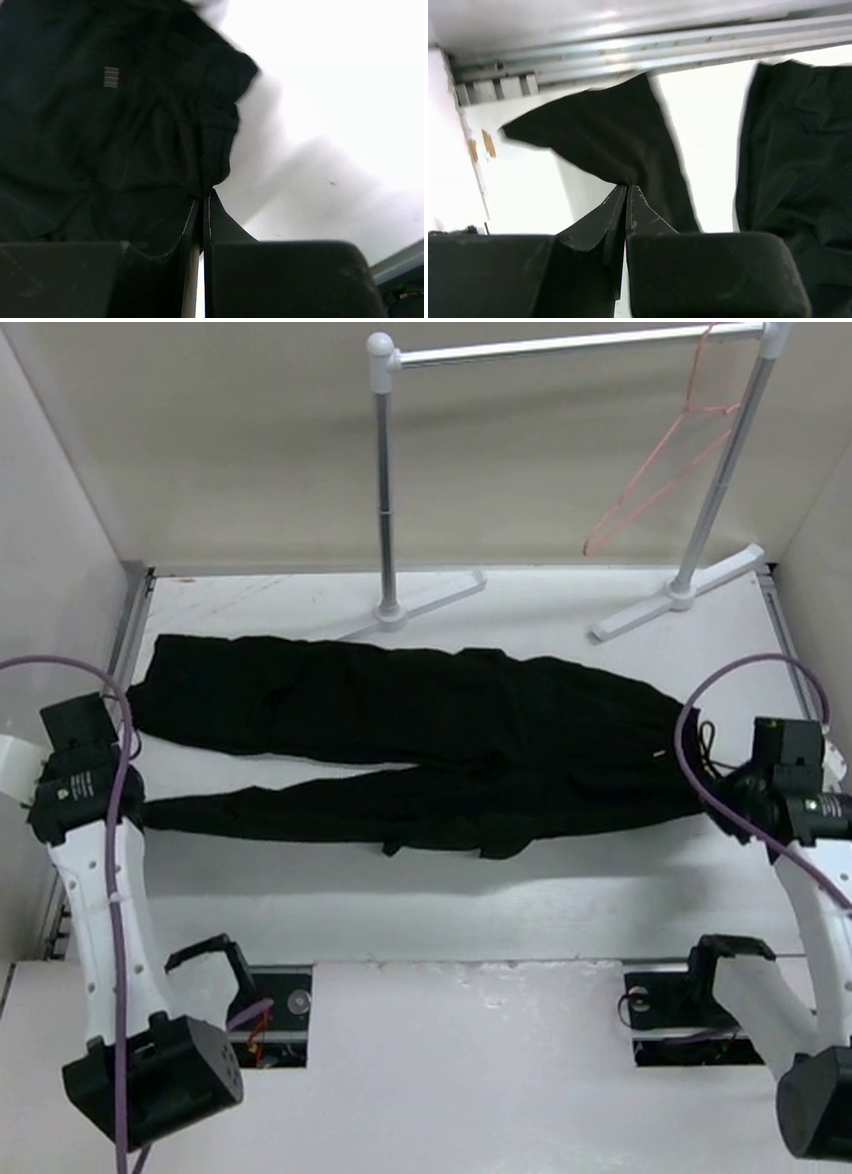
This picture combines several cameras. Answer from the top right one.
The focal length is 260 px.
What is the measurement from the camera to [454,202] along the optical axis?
0.28m

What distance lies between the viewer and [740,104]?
351 mm

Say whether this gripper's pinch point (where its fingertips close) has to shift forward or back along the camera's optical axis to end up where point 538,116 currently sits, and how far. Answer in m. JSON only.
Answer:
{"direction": "forward", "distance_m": 0.131}

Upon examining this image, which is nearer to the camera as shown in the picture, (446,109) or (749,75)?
(446,109)

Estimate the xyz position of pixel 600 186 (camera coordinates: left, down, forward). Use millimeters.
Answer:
(51, 30, 323)

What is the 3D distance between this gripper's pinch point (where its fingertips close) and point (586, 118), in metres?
0.16

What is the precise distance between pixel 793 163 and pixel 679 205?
175 millimetres

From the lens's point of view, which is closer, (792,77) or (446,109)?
(446,109)

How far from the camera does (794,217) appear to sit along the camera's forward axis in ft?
1.20

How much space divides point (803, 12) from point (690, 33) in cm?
19.4

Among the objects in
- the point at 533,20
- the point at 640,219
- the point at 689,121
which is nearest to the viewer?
the point at 640,219

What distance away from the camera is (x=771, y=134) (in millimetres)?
351

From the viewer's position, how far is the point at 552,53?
0.33 m

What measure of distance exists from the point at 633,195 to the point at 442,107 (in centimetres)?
26.9

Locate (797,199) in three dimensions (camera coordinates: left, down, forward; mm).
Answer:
(-222, 53, 367)

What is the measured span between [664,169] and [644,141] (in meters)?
0.04

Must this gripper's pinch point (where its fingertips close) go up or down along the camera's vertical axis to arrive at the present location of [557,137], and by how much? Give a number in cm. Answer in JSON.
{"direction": "up", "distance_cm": 4.2}

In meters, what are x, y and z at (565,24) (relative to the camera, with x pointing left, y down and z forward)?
(0.086, -0.156, 0.290)

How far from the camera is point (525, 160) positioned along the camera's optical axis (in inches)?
11.85

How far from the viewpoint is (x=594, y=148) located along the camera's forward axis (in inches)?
10.75

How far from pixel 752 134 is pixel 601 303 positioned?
1.092 feet

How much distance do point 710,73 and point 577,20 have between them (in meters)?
0.17

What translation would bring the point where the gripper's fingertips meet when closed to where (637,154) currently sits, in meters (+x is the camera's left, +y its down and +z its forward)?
(-0.001, -0.025, 0.139)

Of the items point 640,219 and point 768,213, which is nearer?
point 640,219

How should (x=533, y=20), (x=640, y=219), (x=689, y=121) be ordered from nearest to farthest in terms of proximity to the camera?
(x=640, y=219)
(x=533, y=20)
(x=689, y=121)

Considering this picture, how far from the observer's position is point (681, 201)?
1.100ft

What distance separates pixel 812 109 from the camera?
1.204ft
